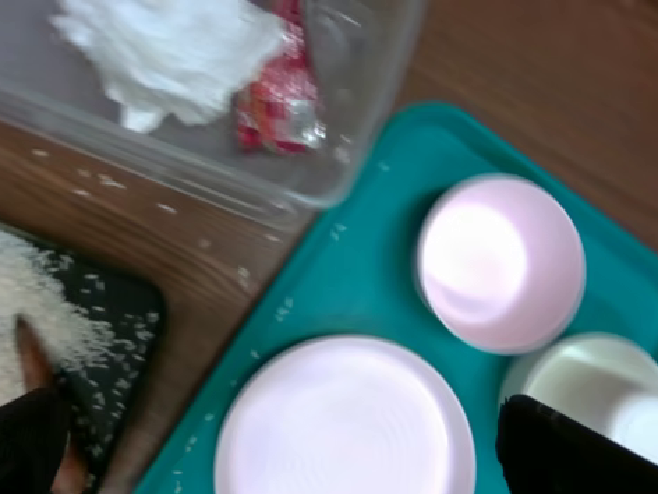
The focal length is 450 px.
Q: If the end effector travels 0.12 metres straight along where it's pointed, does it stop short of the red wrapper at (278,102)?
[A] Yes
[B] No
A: A
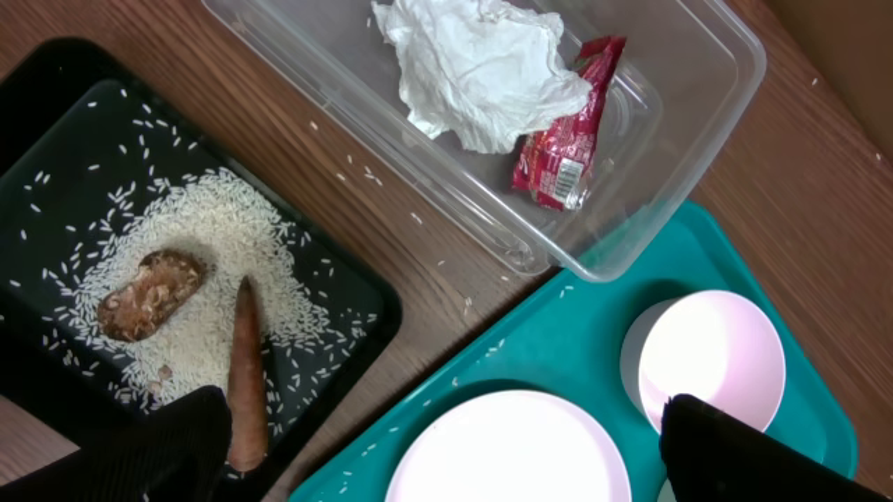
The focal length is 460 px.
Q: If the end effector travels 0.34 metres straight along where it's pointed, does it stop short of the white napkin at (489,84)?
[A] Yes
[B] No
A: B
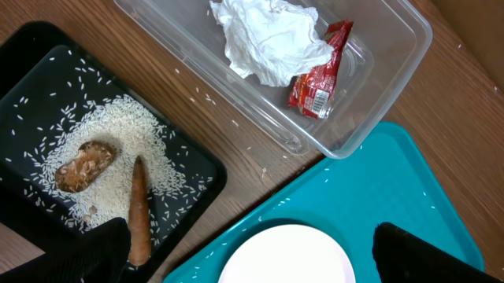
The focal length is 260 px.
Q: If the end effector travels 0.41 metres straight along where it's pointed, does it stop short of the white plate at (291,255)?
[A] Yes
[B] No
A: B
